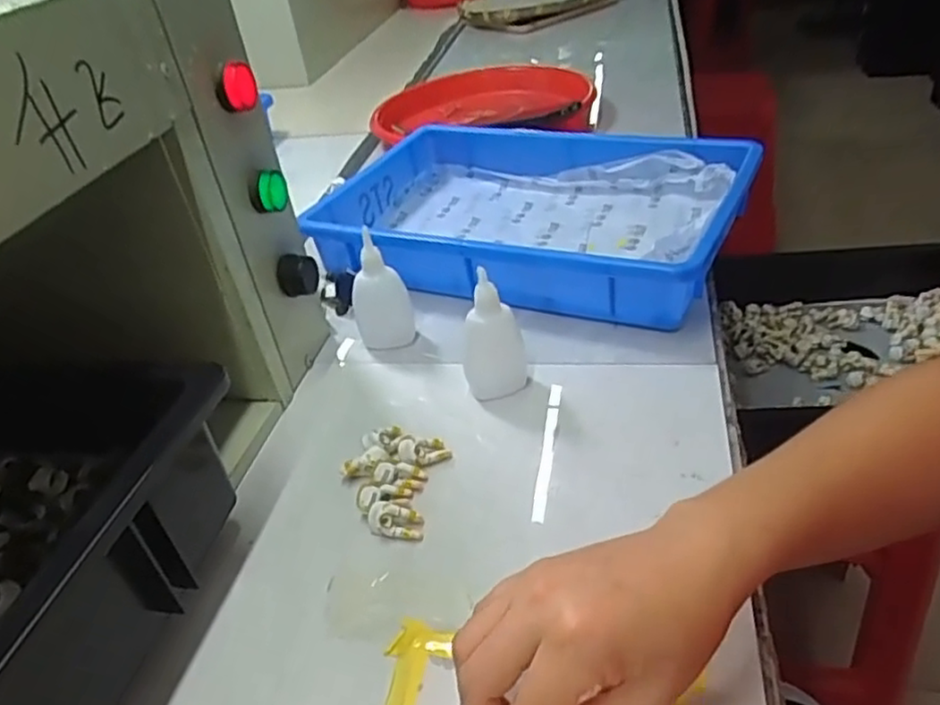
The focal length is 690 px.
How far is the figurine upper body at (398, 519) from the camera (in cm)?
40.8
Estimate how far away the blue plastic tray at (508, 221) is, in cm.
64.3
